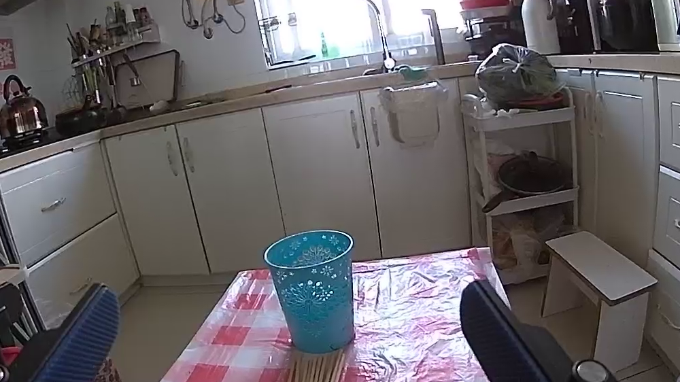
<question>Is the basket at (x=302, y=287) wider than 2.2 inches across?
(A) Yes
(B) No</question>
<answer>A</answer>
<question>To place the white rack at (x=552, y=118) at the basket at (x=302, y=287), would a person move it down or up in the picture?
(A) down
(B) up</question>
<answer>A</answer>
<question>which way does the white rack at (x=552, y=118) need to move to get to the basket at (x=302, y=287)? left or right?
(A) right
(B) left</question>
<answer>B</answer>
